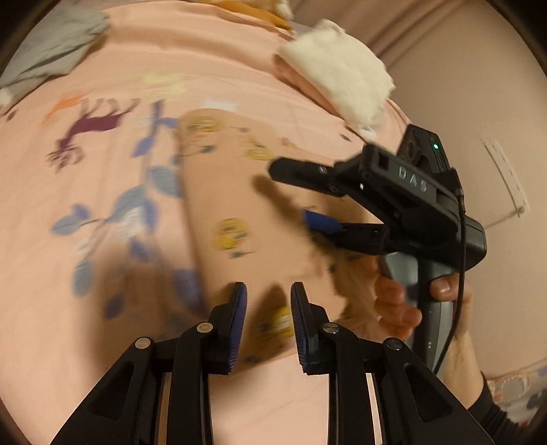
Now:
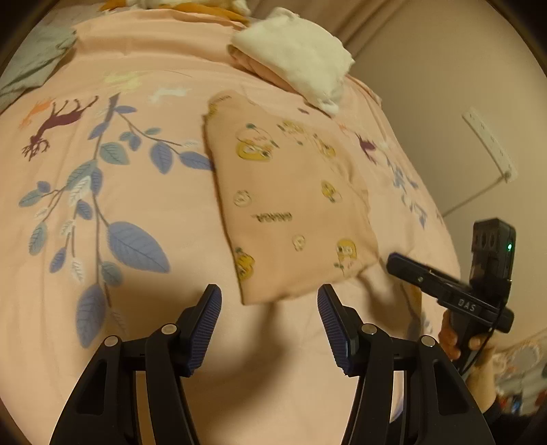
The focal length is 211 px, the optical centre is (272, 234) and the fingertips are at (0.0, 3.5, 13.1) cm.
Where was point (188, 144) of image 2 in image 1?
[245, 177]
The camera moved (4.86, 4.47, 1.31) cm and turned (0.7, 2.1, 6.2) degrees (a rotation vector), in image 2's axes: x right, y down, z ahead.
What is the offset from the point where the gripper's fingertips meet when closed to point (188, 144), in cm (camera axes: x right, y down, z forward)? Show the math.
Same point in image 1: (245, 177)
Lens distortion: too large to triangulate
Estimated depth ≈ 19.8 cm
Right of the camera ≈ -9.0 cm
Down from the camera ≈ -9.6 cm
From the fingertips = (right, down, depth) - fingertips = (-9.0, -9.6, 19.8) - (0.0, 3.5, 13.1) = (-9.0, -13.1, 6.7) cm
If I closed now, would that point be between the fingertips? no
